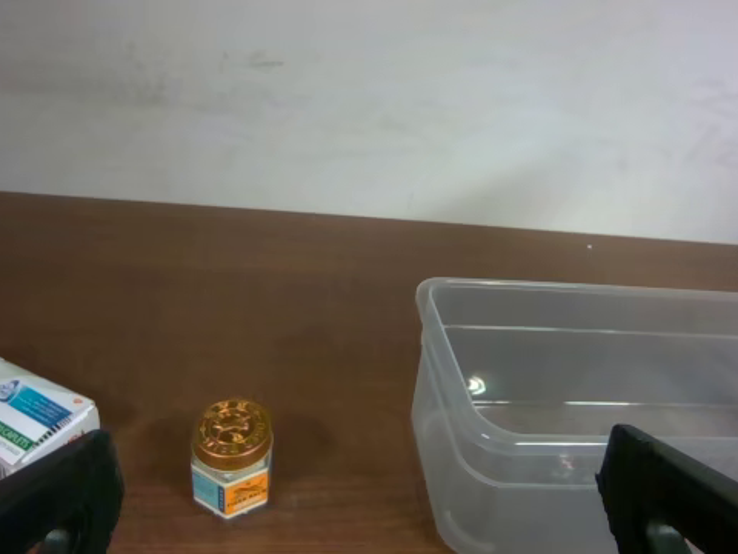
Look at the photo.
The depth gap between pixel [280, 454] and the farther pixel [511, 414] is 2.1in.
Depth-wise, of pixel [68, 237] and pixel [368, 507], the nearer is pixel [368, 507].
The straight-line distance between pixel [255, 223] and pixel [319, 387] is 11.1in.
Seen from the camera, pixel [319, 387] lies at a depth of 14.1in.
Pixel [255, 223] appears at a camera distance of 22.9in.
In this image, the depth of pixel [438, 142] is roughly 23.7in.
